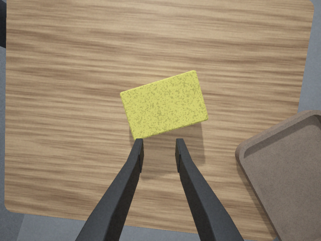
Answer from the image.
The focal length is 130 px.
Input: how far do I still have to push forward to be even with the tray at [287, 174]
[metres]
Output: ~0.058 m.
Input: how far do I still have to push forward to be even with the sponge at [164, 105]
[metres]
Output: ~0.073 m.
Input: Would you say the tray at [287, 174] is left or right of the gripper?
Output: Right.
